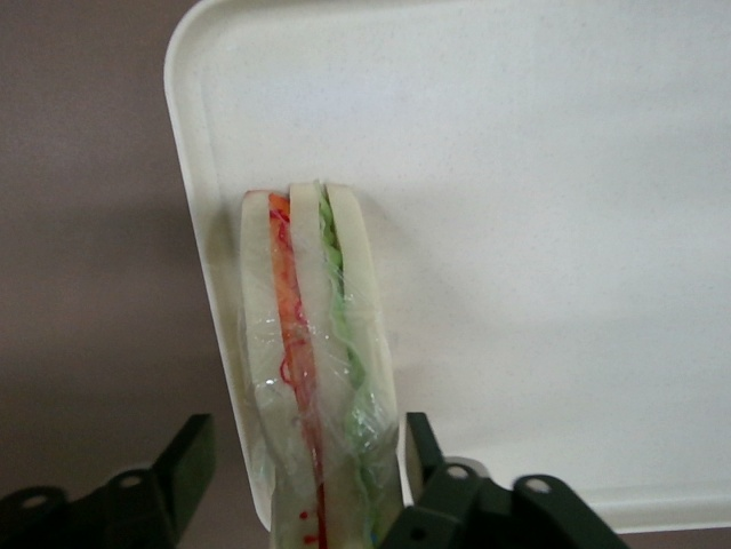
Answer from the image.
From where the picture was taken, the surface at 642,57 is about 17.7 cm away.
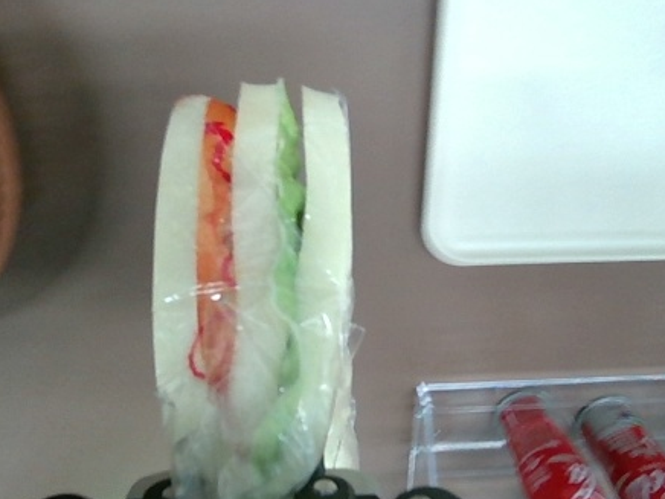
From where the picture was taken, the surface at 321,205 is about 14.2 cm away.
